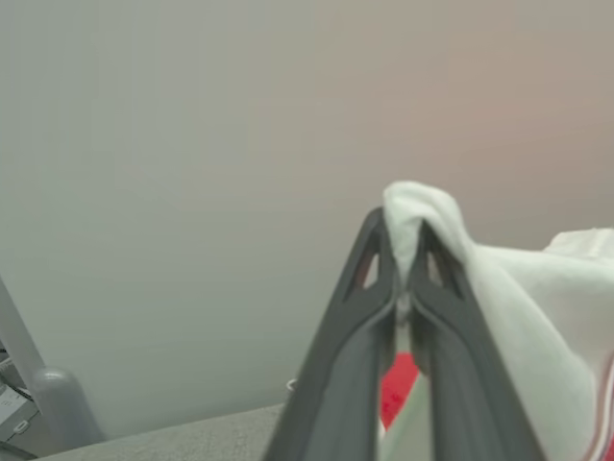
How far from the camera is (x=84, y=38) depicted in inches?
15.82

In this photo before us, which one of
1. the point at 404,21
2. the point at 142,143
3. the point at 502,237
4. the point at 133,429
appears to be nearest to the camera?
the point at 404,21

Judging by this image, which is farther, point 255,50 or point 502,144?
point 502,144

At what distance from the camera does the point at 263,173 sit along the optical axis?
46.1 centimetres

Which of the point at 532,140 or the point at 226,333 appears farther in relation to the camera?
the point at 226,333

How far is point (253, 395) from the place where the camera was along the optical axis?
1.915ft

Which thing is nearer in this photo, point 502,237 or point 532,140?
point 532,140

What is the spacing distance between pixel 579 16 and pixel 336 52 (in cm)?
21.7

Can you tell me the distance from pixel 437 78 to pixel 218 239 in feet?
0.816

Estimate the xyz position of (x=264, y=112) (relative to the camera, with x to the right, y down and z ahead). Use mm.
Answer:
(-36, -101, 434)

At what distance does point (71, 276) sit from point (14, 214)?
75 mm

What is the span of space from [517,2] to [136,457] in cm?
42.7

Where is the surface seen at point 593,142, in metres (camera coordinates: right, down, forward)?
(0.280, -0.086, 0.460)

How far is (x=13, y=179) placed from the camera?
1.498 ft

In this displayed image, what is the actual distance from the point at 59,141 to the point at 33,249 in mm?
110

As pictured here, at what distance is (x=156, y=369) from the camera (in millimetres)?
562

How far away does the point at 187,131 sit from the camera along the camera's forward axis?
440 mm

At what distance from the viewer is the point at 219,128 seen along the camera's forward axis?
0.439m

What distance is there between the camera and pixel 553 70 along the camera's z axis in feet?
1.390

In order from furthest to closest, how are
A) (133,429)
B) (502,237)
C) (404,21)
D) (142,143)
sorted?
1. (133,429)
2. (502,237)
3. (142,143)
4. (404,21)

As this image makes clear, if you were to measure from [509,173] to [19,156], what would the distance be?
1.420 ft

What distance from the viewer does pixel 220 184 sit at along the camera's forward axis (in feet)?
1.524

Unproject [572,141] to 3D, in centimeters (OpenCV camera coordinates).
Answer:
(25.7, -8.6, 45.8)
